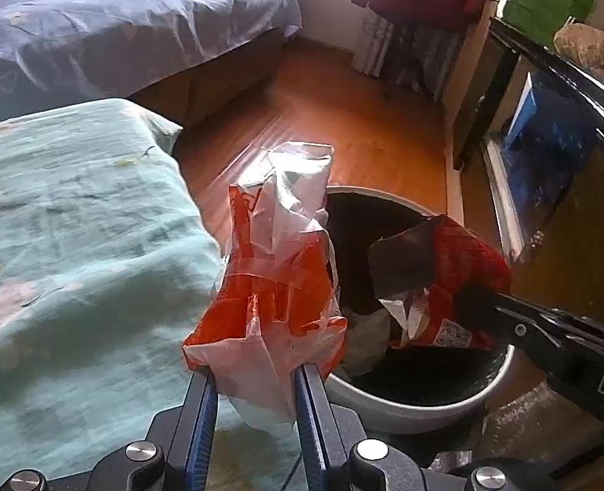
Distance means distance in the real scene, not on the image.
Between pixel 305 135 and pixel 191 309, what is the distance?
1283 mm

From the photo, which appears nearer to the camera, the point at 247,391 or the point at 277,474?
the point at 247,391

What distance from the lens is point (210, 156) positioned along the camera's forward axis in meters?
1.155

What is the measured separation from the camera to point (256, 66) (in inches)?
55.79

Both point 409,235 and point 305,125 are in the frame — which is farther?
point 305,125

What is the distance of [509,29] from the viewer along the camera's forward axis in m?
0.931

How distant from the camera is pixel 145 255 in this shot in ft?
0.644

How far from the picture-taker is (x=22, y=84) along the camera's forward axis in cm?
45.1

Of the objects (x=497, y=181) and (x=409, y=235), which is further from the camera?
(x=497, y=181)

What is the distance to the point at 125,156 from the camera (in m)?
0.266

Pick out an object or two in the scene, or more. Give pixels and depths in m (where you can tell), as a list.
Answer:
- orange-and-clear bag (272, 279)
- bedspread (46, 300): 0.158 m

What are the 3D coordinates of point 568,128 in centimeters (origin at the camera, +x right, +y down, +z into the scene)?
(49.2, -22.1, 57.5)

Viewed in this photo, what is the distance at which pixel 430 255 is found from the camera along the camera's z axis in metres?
0.167

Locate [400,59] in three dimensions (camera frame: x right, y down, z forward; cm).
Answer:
(60.3, -109.8, 209.1)

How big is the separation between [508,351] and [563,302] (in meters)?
0.235

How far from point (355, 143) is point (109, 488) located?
4.846 ft

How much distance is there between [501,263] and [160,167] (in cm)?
23.0

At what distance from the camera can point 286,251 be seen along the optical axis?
0.129 meters
